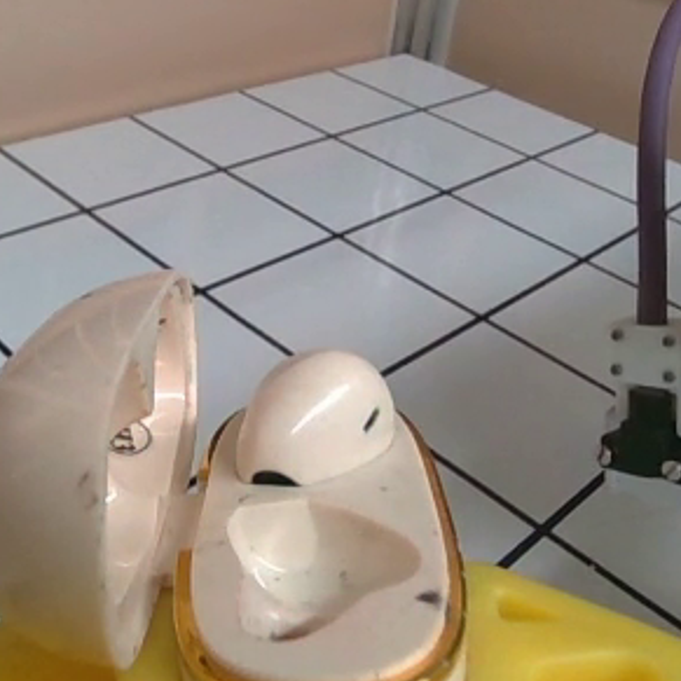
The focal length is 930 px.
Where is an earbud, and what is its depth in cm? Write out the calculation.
Location: (319, 417)
Endpoints: (244, 418), (394, 418)
Size in pixels = 394 − 244 = 150 px
True size ≈ 1.5 cm
Depth = focal length × true size / size in pixels = 930 × 1.5 / 150 = 9.3 cm
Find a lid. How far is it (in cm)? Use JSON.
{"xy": [76, 457], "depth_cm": 6.3}
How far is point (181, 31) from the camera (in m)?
0.69
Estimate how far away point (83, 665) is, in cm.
7.0
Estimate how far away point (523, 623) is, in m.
0.07
